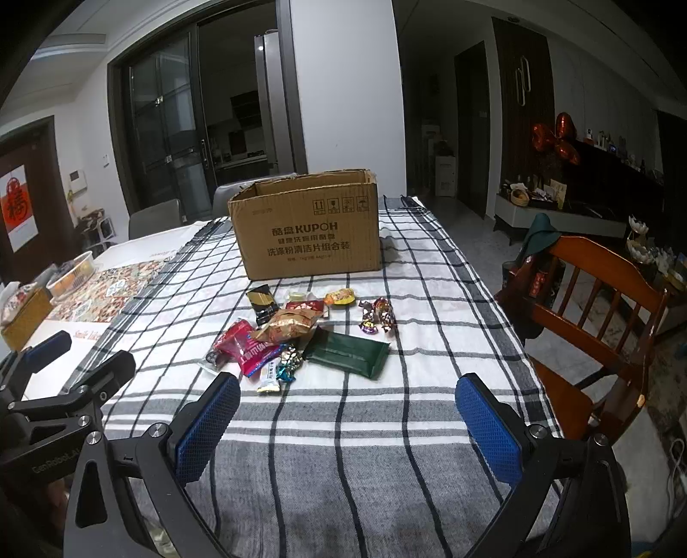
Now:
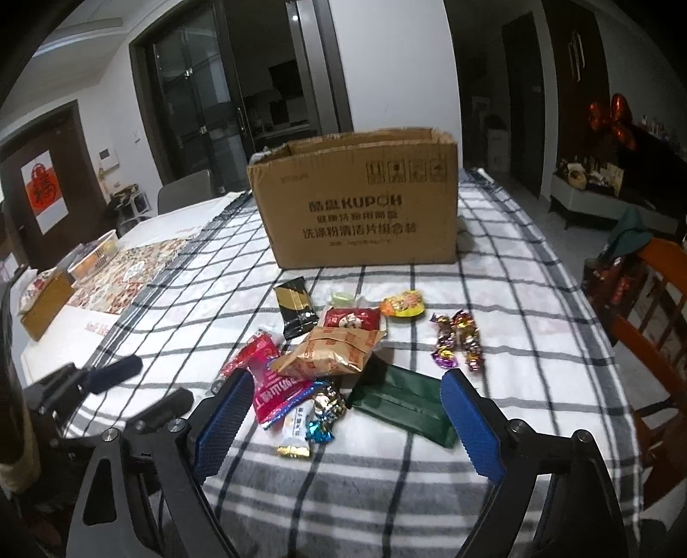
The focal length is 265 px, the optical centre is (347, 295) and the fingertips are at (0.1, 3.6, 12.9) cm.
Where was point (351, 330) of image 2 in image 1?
[303, 309]
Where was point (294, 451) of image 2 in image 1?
[269, 388]
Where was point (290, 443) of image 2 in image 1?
[266, 384]
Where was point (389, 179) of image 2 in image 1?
[328, 211]
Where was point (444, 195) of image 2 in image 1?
[367, 221]
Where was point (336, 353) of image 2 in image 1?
[295, 320]
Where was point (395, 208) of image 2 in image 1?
[333, 232]
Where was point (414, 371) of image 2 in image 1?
[347, 335]
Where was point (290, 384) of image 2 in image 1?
[264, 347]
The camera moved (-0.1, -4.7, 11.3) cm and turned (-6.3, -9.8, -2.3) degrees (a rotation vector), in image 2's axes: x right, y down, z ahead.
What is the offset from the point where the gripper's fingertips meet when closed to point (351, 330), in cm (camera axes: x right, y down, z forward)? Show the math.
Same point in image 1: (303, 309)
Lens distortion: small
Without the rotation = (303, 309) rotated by (6.3, 9.8, 2.3) degrees = (349, 279)
Parallax in y = 279 − 330 = -51 px
Pixels from centre = 279 − 295 = -16 px
Depth = (focal length × move down − pixels from centre × move ahead) / parallax = (265 × (-4.7) − (-16) × 11.3) / (-51) = (-1245.5 − (-180.8)) / (-51) = -1064.7 / (-51) = 20.9 cm
Right of the camera = (x − centre x) × depth / focal length = (351 − 347) × 20.9 / 265 = 0.3 cm
Down from the camera = (y − centre y) × depth / focal length = (330 − 295) × 20.9 / 265 = 2.8 cm
Offset = (right, down, depth) − fingertips = (0.3, 2.8, 20.9) − (0.1, 3.6, 12.9) = (0.2, -0.8, 8.0) cm
If I closed now, would that point be between the fingertips? no
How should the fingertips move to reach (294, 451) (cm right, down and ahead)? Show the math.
Same point in image 1: (269, 388)
Lens distortion: too large to triangulate
Depth by eye ≈ 16.7 cm
Right of the camera ≈ -3.9 cm
Down from the camera ≈ 11.4 cm
Offset = (right, down, depth) − fingertips = (-3.9, 11.4, 16.7) − (0.1, 3.6, 12.9) = (-4.0, 7.8, 3.8) cm
If I closed now, would that point be between the fingertips? no
